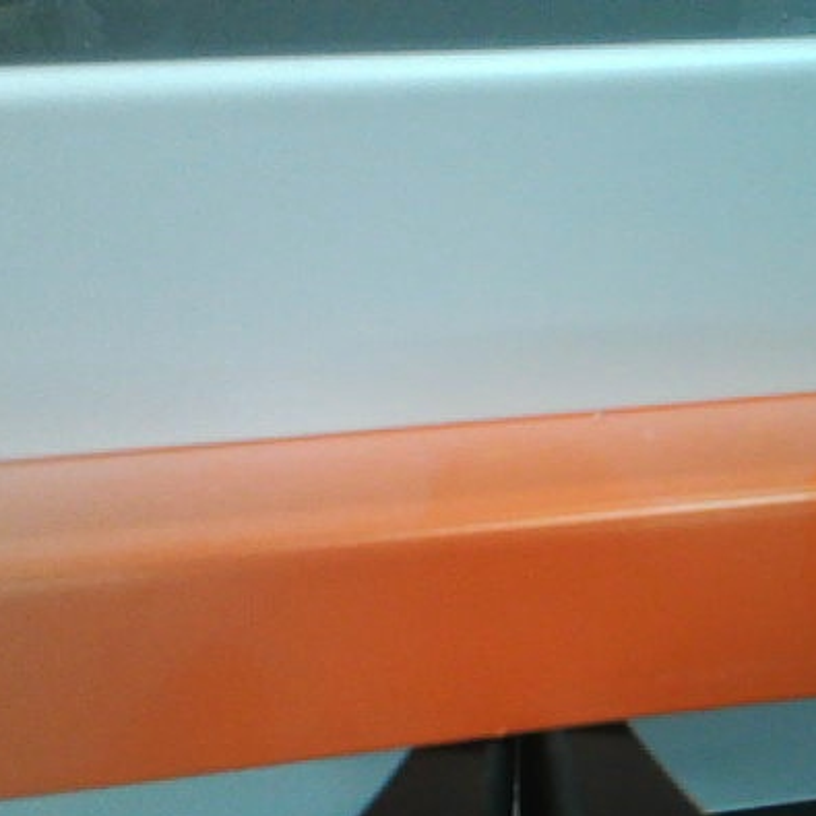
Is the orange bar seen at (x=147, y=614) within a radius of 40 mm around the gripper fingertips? no
